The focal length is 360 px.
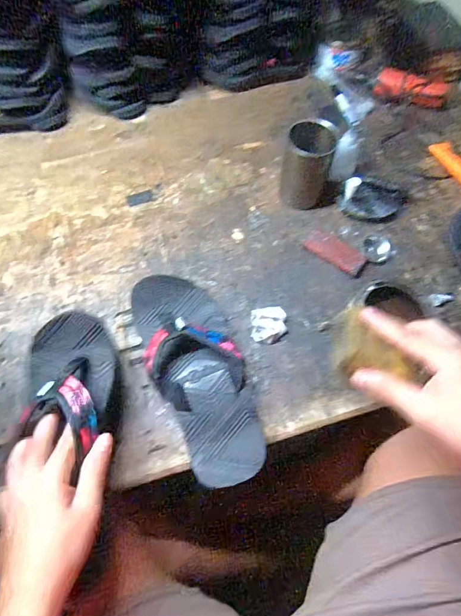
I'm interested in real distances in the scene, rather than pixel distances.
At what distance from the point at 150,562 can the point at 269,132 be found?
0.72m

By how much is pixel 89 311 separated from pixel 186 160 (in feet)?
1.08

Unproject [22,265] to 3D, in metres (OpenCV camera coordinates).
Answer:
(-0.323, -0.067, 0.553)

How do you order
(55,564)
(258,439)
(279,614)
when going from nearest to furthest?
(55,564) → (258,439) → (279,614)

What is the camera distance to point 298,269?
531 millimetres

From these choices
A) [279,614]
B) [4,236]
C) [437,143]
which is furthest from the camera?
[437,143]

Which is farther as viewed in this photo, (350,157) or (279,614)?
(350,157)

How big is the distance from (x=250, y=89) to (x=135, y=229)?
412 millimetres

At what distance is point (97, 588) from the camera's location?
40.9cm

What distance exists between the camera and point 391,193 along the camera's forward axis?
1.866 feet

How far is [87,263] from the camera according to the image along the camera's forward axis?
549 mm

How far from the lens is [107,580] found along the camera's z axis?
0.42 m

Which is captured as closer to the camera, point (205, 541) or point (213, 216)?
point (205, 541)

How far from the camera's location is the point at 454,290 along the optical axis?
53.1 cm

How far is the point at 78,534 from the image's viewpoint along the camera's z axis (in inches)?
11.96

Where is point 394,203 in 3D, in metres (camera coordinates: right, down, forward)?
(0.262, -0.167, 0.568)

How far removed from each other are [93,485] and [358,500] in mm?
371

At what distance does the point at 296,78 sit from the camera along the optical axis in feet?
2.42

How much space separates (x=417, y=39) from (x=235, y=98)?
37.4 cm

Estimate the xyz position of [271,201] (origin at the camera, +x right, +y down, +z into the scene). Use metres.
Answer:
(0.069, -0.179, 0.598)

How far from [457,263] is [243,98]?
51.5 cm

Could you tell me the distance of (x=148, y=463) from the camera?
42.7 cm
